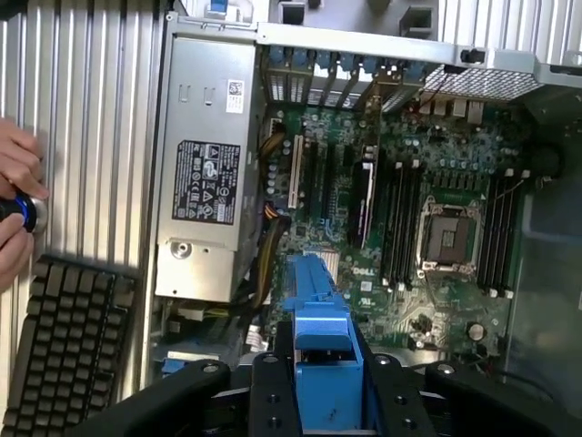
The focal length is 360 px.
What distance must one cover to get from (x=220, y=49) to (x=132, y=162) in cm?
23.9

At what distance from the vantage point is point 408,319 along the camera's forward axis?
0.45 meters

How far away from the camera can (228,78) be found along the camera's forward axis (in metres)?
0.28

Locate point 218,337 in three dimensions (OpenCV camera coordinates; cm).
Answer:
(-7.1, 11.4, 35.4)

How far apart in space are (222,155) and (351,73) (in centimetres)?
14.1

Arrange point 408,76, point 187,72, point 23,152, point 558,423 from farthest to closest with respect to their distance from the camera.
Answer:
point 23,152 > point 408,76 > point 187,72 > point 558,423

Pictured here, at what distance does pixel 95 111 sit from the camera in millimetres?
452

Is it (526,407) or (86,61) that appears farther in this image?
(86,61)

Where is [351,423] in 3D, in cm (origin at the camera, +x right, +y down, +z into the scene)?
(1.9, 6.1, 10.9)

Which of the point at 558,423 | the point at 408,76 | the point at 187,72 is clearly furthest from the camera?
the point at 408,76

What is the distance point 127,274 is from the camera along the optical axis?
0.45 metres

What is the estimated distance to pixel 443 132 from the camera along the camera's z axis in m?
0.43

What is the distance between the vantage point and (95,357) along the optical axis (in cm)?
44.0

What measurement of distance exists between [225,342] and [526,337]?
0.35 m

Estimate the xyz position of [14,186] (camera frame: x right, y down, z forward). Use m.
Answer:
(-0.327, -0.043, 0.419)

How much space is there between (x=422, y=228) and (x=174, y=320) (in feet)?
1.00

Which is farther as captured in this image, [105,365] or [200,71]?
[105,365]

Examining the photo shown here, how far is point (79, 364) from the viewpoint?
0.44 metres

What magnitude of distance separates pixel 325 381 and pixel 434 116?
402 millimetres

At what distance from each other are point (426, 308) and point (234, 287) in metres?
0.27

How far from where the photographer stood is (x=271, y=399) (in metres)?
0.09

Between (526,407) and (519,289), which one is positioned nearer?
(526,407)

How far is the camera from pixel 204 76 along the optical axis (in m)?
0.28
